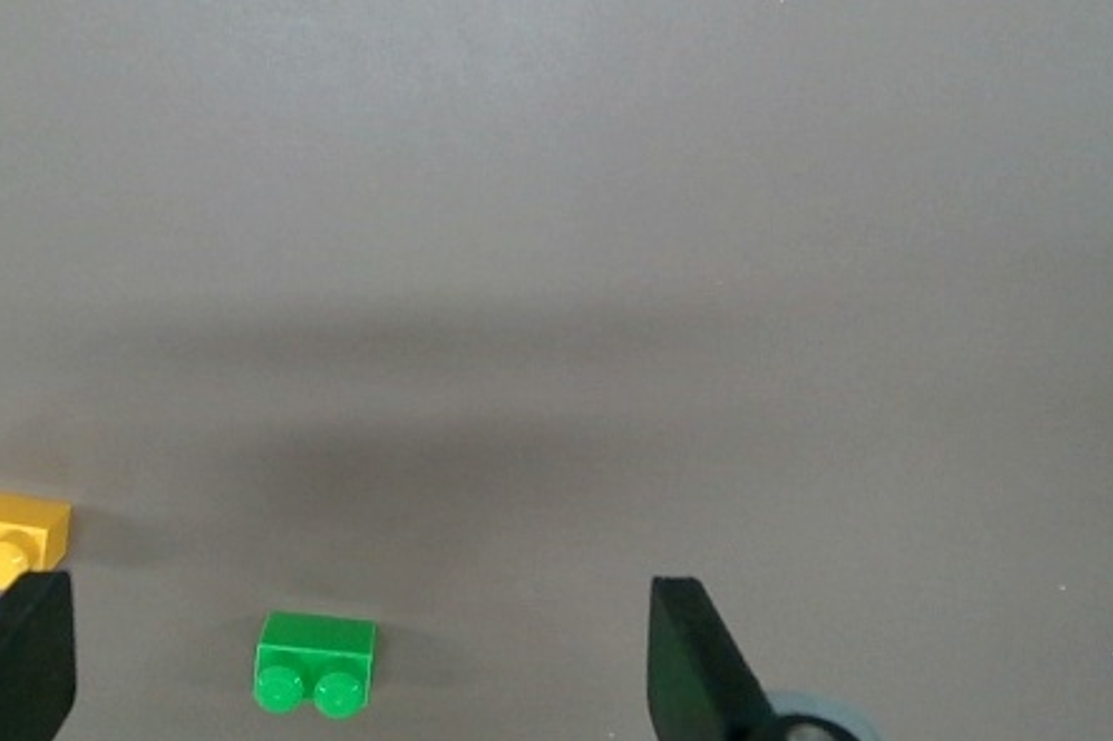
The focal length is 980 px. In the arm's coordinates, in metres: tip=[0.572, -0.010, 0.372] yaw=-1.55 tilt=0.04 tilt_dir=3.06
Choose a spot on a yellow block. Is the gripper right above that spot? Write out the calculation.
Yellow block: at (3, 533)
Where the gripper would land: (413, 250)
Offset right in the image ≈ -0.221 m
Offset up in the image ≈ -0.142 m
Image right, in the arm's axes = (cos(yaw), sin(yaw)) = (cos(-1.55), sin(-1.55)) = (0.021, -1.000)
Image up, in the arm's axes = (-sin(yaw), cos(yaw)) = (1.000, 0.021)
Move = offset right × image right + offset up × image up = -0.221 × (0.021, -1.000) + (-0.142) × (1.000, 0.021) = (-0.147, 0.218) m
Target = tip + move = (0.572, -0.010) + (-0.147, 0.218) = (0.425, 0.208) m
Distance to move = √((-0.147)² + 0.218²) = 0.263 m
Lined up (within 0.02 m)? 0.263 ≥ 0.02, so no
